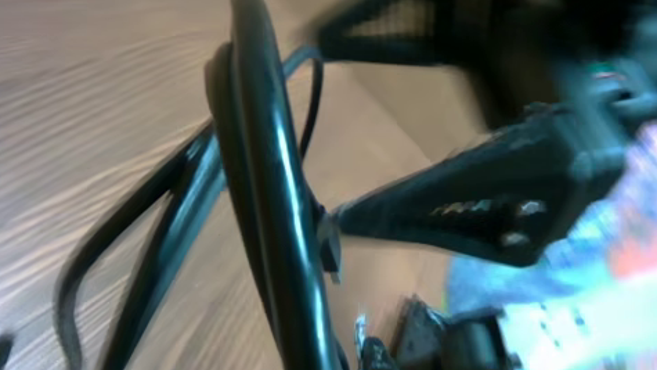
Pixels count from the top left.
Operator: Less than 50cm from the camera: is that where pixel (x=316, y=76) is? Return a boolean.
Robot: false
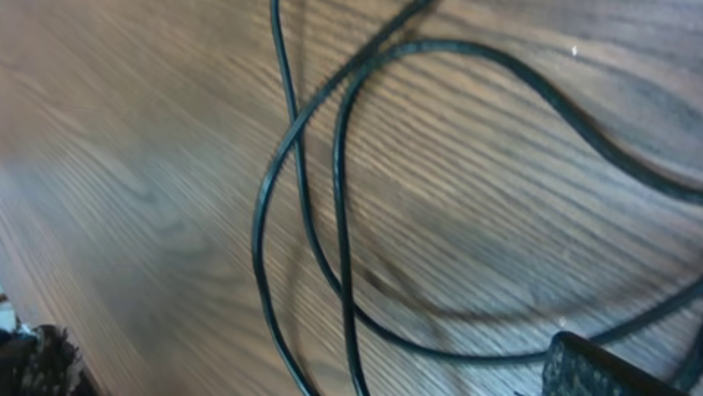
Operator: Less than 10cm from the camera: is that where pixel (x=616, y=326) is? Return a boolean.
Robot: false
